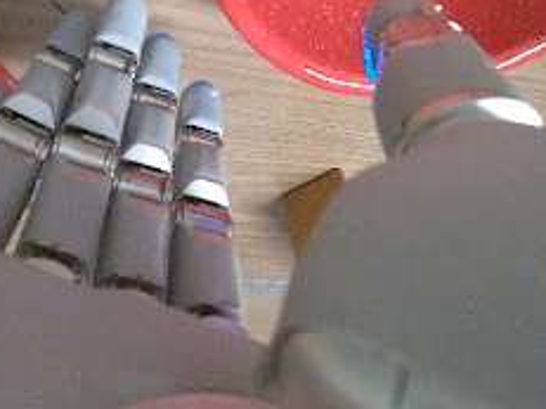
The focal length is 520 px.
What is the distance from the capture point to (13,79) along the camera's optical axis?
21.1 centimetres

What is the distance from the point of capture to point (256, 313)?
436mm

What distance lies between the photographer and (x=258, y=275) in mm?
390

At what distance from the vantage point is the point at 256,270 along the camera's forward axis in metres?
0.384

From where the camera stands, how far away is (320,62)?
0.183 m

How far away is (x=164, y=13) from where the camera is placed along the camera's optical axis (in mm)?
210

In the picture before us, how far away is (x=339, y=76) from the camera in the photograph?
188 millimetres

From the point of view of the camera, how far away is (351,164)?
12.40 inches

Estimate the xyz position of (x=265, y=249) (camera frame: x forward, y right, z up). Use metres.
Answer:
(0.365, -0.008, -0.028)

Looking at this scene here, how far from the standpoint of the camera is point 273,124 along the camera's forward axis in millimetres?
276
